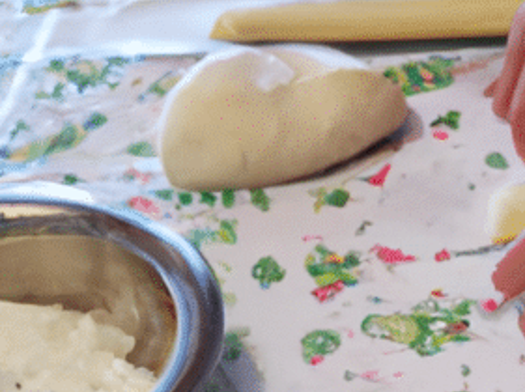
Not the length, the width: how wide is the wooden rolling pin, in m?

About 0.04 m across.

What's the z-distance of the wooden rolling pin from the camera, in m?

Roughly 1.51 m from the viewpoint.

